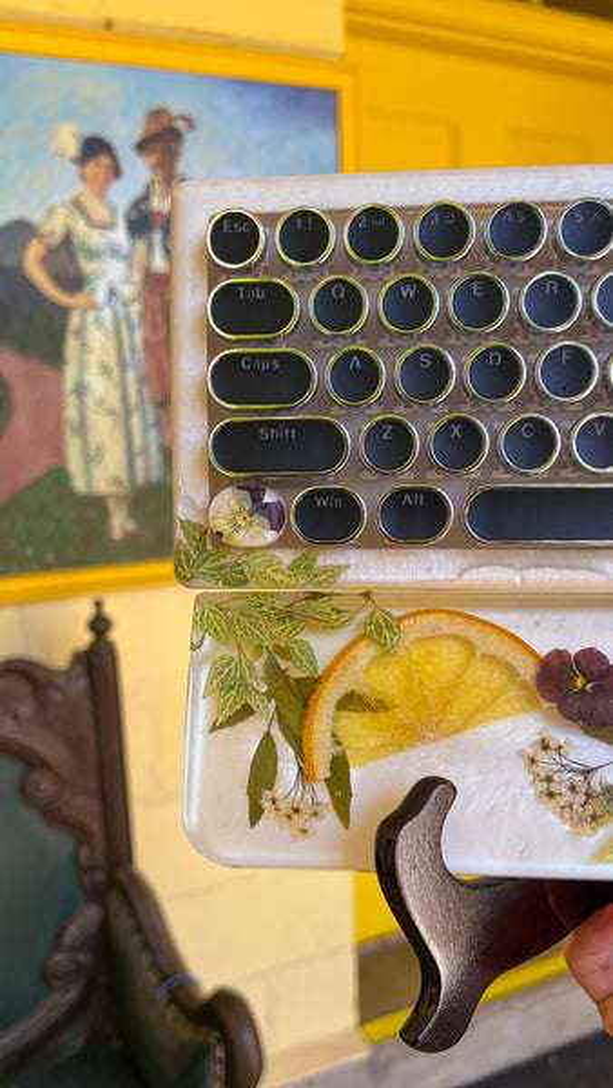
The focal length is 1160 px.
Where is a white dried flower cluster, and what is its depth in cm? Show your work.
Pixel: (294, 807)
Edge pixels: (262, 793), (321, 818)
Size in pixels = √((321 − 262)² + (818 − 793)²) = 64 px
Physical size ≈ 1.8 cm
Distance from the camera = focal length × physical size / size in pixels = 1160 × 1.8 / 64 = 32.6 cm
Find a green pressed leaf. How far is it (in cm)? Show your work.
Pixel: (262, 775)
Edge pixels: (251, 825), (269, 729)
Size in pixels = √((269 − 251)² + (825 − 729)²) = 98 px
Physical size ≈ 2.7 cm
Distance from the camera = focal length × physical size / size in pixels = 1160 × 2.7 / 98 = 32.0 cm
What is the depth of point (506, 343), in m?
0.309
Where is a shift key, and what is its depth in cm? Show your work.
Pixel: (278, 446)
Edge pixels: (209, 448), (347, 445)
Size in pixels = √((347 − 209)² + (448 − 445)²) = 138 px
Physical size ≈ 3.8 cm
Distance from the camera = focal length × physical size / size in pixels = 1160 × 3.8 / 138 = 31.9 cm
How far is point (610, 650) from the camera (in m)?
0.321
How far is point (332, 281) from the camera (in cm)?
31.2
